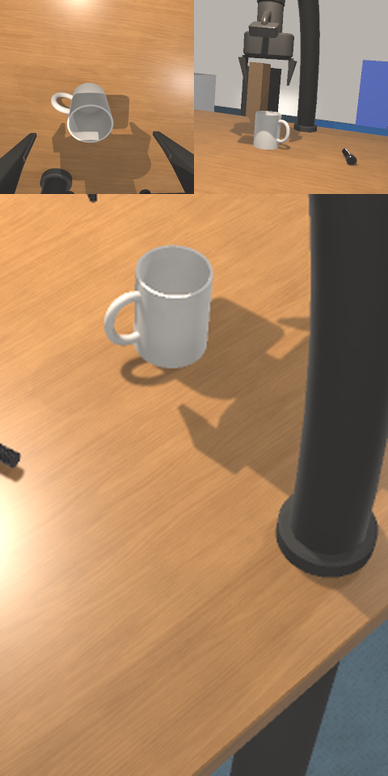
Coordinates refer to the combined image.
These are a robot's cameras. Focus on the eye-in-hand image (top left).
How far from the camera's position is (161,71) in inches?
12.16

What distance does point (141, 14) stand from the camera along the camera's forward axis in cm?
26.2

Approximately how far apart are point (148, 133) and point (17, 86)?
32.2cm

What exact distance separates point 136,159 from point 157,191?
0.525ft

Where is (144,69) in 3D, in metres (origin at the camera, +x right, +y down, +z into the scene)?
(0.094, -0.056, 0.304)

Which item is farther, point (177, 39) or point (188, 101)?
point (188, 101)

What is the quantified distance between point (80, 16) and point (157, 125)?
293 millimetres

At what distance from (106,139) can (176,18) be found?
11.47 inches

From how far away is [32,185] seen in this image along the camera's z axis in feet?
1.424

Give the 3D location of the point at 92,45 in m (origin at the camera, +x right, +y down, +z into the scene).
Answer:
(-0.009, -0.097, 0.276)

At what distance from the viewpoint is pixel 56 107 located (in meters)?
0.236

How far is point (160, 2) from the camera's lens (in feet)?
0.840

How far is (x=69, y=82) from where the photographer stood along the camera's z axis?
11.96 inches

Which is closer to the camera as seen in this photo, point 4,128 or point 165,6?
point 165,6

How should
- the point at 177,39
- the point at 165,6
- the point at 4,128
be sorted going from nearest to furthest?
the point at 165,6, the point at 177,39, the point at 4,128

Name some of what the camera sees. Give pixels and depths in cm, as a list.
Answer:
- mug (87, 117): 31.8 cm

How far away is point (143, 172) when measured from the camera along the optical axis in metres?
0.437

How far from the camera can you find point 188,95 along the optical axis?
33.8 centimetres
